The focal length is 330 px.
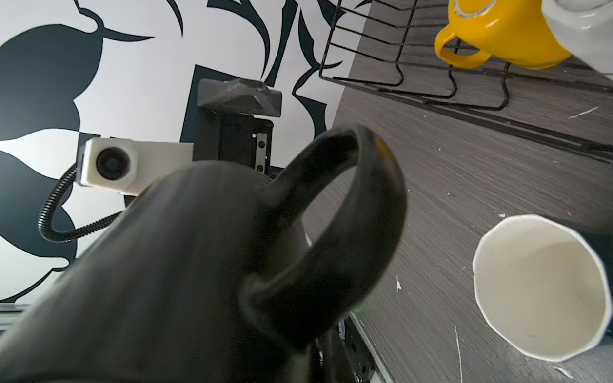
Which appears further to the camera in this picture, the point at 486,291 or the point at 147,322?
the point at 486,291

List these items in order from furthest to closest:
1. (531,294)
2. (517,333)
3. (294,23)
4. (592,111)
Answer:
(294,23) > (592,111) > (531,294) > (517,333)

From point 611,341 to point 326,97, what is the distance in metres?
0.584

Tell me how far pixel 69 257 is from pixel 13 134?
23.7 cm

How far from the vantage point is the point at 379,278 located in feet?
0.206

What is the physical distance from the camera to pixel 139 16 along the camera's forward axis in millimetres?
524

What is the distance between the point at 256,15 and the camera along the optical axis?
58.0cm

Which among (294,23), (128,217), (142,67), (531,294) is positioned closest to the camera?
(128,217)

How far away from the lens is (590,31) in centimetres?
17.4

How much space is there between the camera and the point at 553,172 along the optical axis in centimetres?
30.5

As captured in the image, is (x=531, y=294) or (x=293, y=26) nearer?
(x=531, y=294)

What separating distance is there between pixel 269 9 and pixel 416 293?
1.666 ft

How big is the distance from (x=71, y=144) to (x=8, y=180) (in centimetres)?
11.4

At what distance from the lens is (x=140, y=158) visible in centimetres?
24.6

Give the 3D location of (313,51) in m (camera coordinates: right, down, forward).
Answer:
(0.014, -0.265, 0.642)

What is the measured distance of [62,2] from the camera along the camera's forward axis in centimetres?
48.5

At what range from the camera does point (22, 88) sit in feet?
1.694

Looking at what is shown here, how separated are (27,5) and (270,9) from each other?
1.218 feet

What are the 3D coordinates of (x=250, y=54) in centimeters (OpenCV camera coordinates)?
(-10.7, -24.4, 60.5)

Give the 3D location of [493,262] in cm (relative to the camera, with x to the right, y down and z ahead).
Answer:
(14.2, 5.0, 25.3)

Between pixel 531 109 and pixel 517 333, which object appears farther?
pixel 531 109

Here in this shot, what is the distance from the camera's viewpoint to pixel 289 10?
596 millimetres

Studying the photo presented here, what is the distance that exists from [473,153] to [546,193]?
0.090 m
